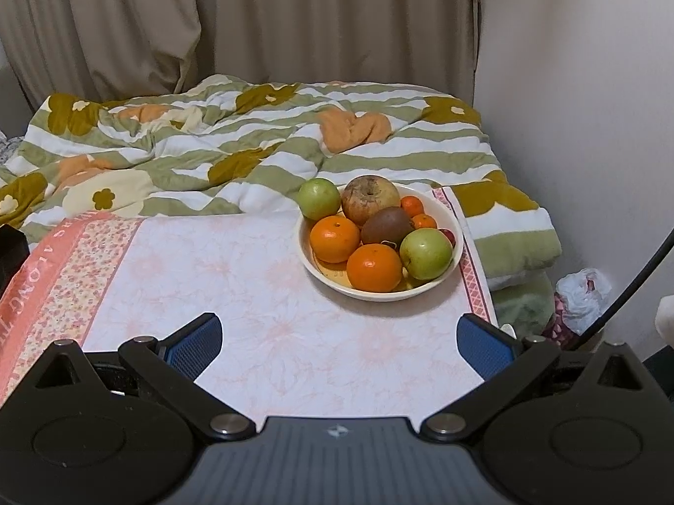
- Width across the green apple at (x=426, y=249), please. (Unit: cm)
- 5.3 cm
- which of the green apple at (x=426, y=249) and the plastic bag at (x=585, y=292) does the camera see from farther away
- The plastic bag
